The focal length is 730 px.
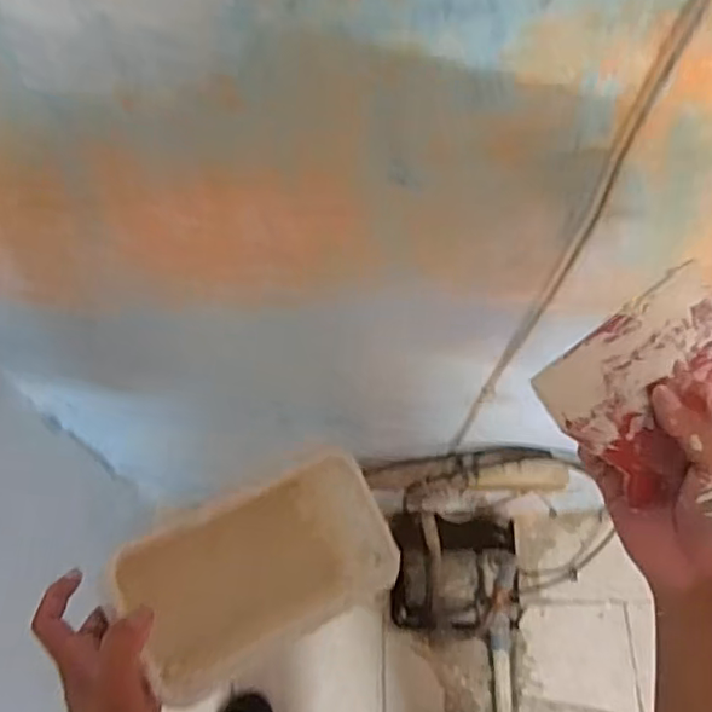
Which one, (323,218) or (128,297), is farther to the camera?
(128,297)

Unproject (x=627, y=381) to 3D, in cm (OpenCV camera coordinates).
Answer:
(16.1, 1.5, 42.9)

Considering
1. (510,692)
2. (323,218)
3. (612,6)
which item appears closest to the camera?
(612,6)

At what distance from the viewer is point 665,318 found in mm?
435

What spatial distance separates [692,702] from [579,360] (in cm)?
19.8

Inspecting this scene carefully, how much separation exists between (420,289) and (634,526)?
36.5 cm

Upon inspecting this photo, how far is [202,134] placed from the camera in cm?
52.1

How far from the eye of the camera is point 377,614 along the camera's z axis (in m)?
1.443

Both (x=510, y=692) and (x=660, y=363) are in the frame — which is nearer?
(x=660, y=363)

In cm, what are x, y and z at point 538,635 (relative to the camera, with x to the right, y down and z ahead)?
(36.3, 55.5, 143.4)

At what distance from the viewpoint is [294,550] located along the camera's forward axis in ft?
1.934

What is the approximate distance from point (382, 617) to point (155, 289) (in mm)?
971

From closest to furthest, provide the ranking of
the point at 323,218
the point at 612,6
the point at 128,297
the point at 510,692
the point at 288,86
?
the point at 612,6
the point at 288,86
the point at 323,218
the point at 128,297
the point at 510,692

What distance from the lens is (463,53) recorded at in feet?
1.472

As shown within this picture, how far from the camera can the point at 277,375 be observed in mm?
897

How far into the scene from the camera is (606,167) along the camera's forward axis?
53.6 cm

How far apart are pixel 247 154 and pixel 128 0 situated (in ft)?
0.469

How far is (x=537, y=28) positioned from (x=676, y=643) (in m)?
0.367

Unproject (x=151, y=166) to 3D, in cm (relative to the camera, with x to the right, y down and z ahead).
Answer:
(-15.7, -14.5, 55.8)

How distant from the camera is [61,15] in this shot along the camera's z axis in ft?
1.409

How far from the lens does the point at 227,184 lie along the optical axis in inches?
22.81

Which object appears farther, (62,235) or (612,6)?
(62,235)

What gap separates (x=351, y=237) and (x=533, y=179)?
0.169m
